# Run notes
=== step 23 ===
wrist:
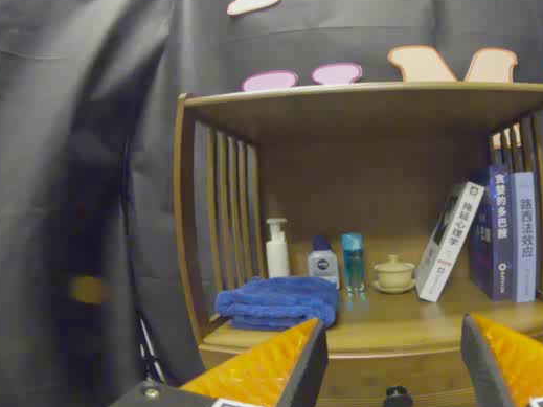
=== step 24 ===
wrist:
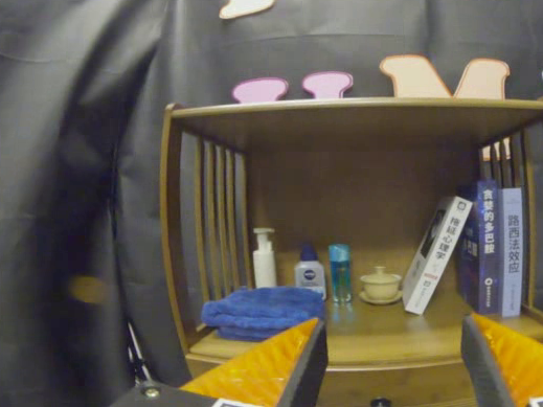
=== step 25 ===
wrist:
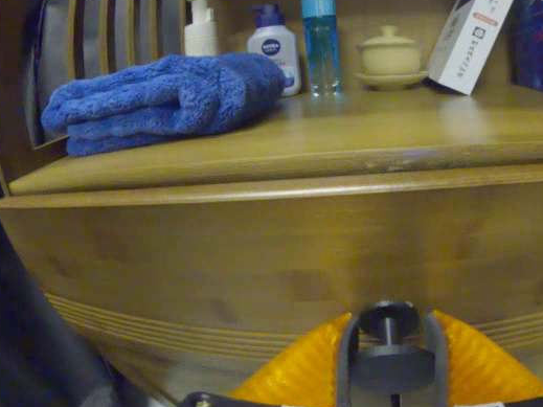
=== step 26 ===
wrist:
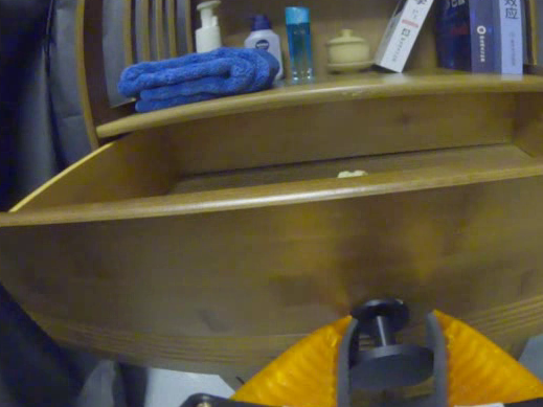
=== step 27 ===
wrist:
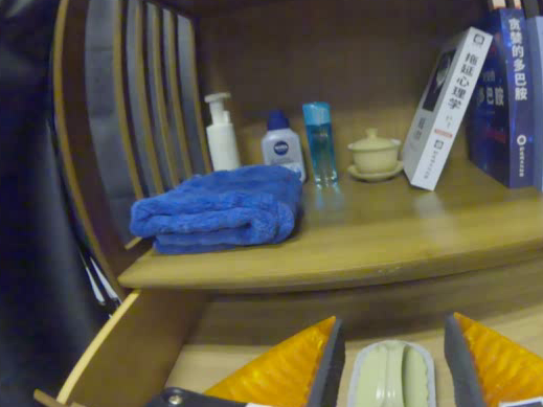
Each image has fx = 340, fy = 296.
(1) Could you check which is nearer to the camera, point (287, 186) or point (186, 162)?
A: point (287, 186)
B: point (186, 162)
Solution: A
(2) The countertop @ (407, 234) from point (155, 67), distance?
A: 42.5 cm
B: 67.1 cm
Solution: A
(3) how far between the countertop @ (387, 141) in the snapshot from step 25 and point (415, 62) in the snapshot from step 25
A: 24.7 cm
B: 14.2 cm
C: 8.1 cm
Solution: A
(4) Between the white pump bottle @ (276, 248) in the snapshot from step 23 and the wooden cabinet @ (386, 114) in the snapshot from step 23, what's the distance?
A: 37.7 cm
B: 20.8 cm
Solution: A
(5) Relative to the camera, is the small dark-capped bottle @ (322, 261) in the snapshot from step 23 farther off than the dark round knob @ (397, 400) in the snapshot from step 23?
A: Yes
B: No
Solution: A
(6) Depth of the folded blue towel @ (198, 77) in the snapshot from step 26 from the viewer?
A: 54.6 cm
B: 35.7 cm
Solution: B
